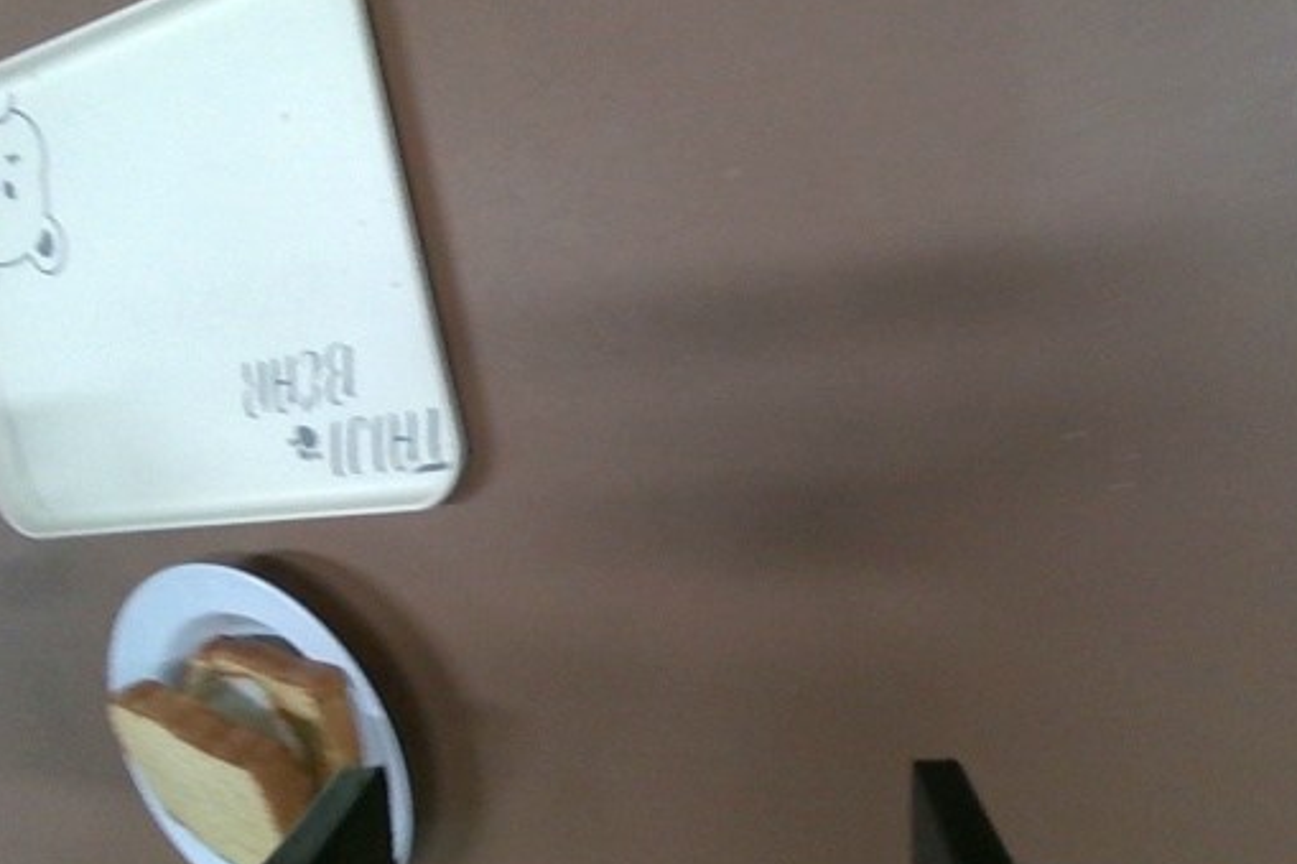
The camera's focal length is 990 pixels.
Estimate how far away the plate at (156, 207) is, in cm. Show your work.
Physical size ≈ 27.3 cm
Edge pixels: (111, 17), (227, 524)
Size in pixels = √((227 − 111)² + (524 − 17)²) = 520 px
Depth = focal length × physical size ÷ size in pixels = 990 × 27.3 ÷ 520 = 52.0 cm
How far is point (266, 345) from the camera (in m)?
0.510
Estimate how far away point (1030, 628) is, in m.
0.380
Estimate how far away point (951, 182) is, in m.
0.354
